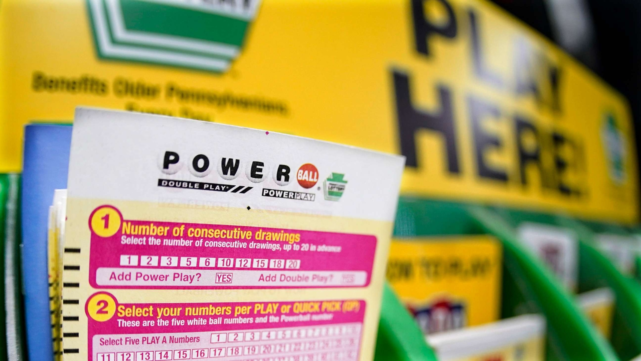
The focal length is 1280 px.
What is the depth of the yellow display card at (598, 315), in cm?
56.7
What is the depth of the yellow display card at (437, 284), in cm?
47.2
